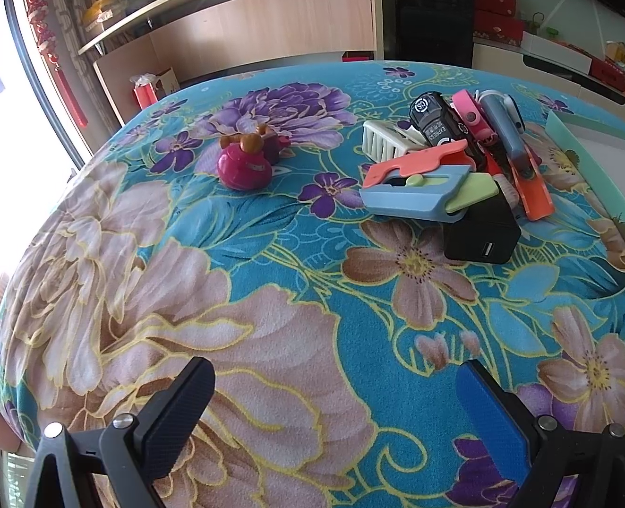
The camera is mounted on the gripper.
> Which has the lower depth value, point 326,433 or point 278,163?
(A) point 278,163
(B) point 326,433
B
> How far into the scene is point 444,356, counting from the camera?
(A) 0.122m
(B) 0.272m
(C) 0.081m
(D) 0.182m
A
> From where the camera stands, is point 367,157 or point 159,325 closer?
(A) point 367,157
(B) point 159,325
B
